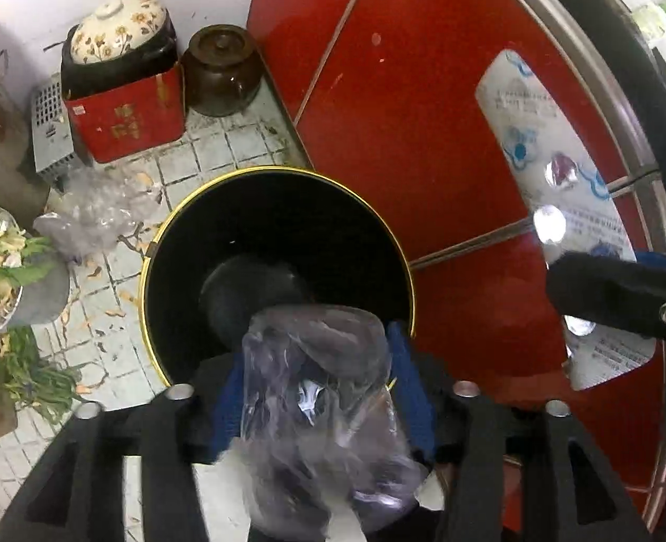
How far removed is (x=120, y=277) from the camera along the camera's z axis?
2.056 feet

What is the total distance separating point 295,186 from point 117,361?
24.24 inches

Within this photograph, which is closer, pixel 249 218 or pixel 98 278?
pixel 249 218

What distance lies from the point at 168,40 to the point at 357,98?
0.407 metres

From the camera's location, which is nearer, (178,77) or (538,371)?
(538,371)

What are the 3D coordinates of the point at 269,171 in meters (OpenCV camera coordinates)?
(-0.056, -0.087, 0.273)

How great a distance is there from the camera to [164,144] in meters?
0.707

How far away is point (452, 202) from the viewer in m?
0.384

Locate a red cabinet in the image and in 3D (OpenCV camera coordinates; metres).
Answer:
[423, 117], at (0.116, -0.190, 0.362)

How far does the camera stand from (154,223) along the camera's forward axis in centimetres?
67.2

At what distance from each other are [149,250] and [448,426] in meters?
0.237

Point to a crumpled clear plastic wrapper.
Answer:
(323, 412)

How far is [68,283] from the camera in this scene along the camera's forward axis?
56.5 cm

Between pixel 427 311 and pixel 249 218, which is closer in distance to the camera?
pixel 249 218

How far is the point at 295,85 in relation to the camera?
61.0 cm

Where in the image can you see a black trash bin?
(192, 275)

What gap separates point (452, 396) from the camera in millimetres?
76

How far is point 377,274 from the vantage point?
1.100ft

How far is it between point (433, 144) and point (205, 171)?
0.590 m

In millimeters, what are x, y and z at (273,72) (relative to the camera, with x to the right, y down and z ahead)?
(-142, -481, 674)

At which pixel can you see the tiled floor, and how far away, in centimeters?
(234, 146), 77.5 centimeters
